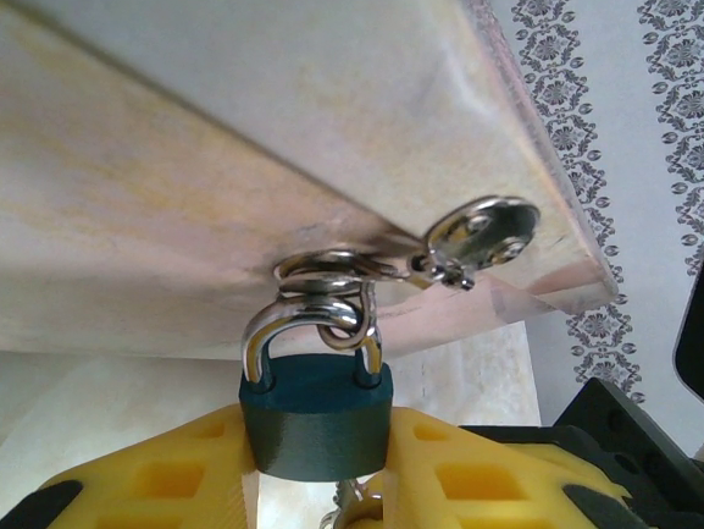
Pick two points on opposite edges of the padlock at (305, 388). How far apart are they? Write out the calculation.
Actual size ≈ 2.7 cm
Endpoints: (240, 388), (392, 388)
Size in the image = 392 - 240 = 152 px
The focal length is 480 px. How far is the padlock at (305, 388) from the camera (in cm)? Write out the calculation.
Distance from the camera = focal length × actual size / size in the image = 480 × 2.7 / 152 = 8.5 cm
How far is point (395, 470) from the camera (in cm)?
7.6
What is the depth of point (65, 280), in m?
0.08
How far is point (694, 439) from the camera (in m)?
0.54
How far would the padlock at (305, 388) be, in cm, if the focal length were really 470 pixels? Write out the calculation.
Distance from the camera = focal length × actual size / size in the image = 470 × 2.7 / 152 = 8.3 cm
